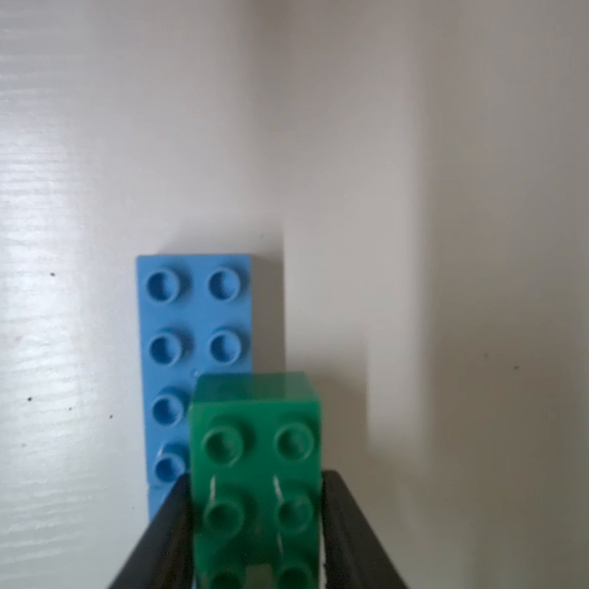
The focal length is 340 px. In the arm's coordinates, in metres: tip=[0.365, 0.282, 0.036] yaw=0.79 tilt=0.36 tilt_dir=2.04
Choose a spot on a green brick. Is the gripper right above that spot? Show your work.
Green brick: pixel (254, 424)
Going straight down, the gripper lands at: (249, 499)
Offset right in the picture ≈ -0.001 m
Offset up in the picture ≈ 0.026 m
Picture right, in the arm's axes = (cos(yaw), sin(yaw)) = (cos(0.79), sin(0.79)) = (0.704, 0.710)
Picture up, in the arm's axes = (-sin(yaw), cos(yaw)) = (-0.710, 0.704)
Move = offset right · picture right + offset up · picture up = -0.001 · (0.704, 0.710) + 0.026 · (-0.710, 0.704) = (-0.019, 0.018) m
Goal = tip + move = (0.365, 0.282) + (-0.019, 0.018) = (0.346, 0.300) m
Distance to move = √((-0.019)² + 0.018²) = 0.026 m
Lined up (within 0.02 m)? 0.026 ≥ 0.02, so no
